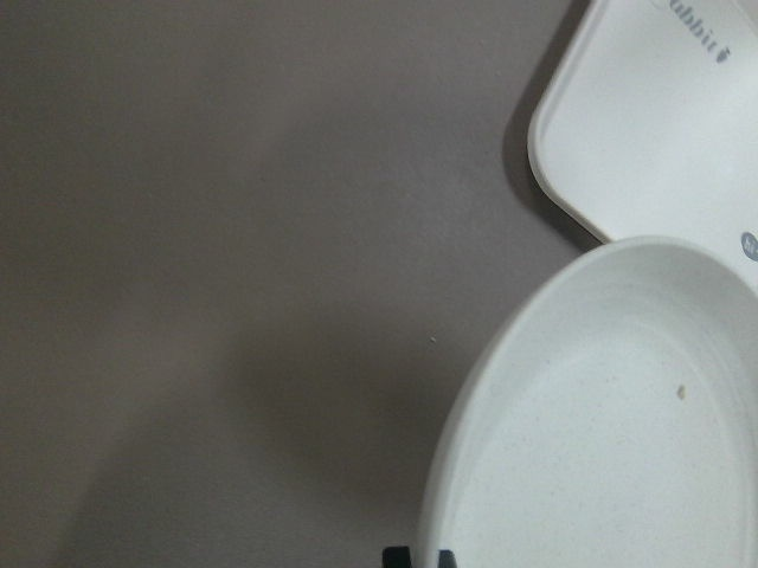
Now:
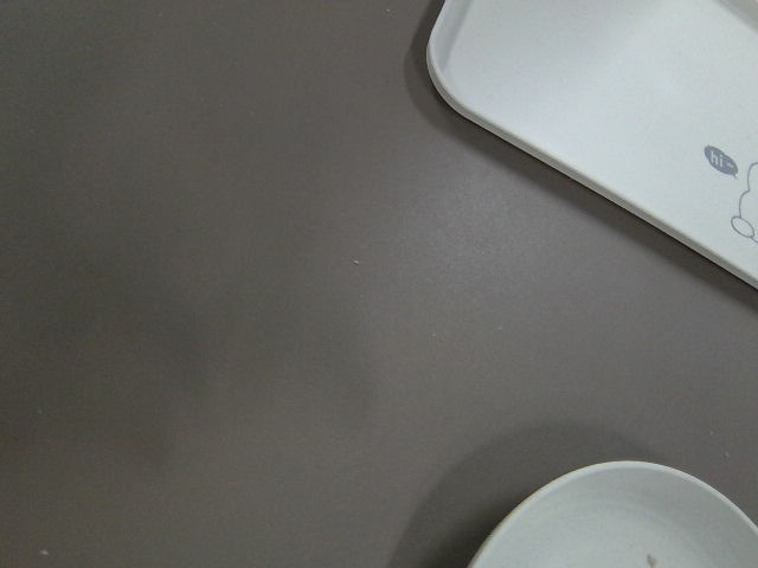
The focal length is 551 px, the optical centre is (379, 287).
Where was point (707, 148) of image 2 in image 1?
[745, 234]
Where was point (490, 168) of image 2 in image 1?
[562, 250]
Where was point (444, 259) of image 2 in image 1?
hidden
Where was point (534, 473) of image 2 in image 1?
hidden
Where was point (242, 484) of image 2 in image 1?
[320, 549]
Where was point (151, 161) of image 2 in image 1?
[261, 235]
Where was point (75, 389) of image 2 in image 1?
[183, 466]
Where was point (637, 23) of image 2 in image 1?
[715, 96]
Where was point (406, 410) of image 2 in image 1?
hidden
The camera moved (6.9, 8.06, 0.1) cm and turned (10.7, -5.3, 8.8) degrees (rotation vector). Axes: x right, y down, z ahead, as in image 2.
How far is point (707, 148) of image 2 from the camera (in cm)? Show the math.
In image 1: (745, 234)
Lens distortion: small
Corrected for the turn = (745, 234) rotated by (-10.7, 5.3, -8.8) degrees = (813, 274)
Shift in y = 274 - 148 = 126 px
Pixels from centre = 274 - 287 = -13 px
Depth = (focal length * move down - pixels from centre * move ahead) / shift = (551 * 8.06 - (-13) * 0.1) / 126 = (4441.06 - (-1.3)) / 126 = 4442.36 / 126 = 35.3 cm
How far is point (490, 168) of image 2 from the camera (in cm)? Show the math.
In image 1: (562, 250)
Lens distortion: small
Corrected for the turn = (562, 250) rotated by (-10.7, 5.3, -8.8) degrees = (620, 321)
Shift in y = 321 - 168 = 153 px
Pixels from centre = 321 - 287 = 34 px
Depth = (focal length * move down - pixels from centre * move ahead) / shift = (551 * 8.06 - 34 * 0.1) / 153 = (4441.06 - 3.4) / 153 = 4437.66 / 153 = 29.0 cm
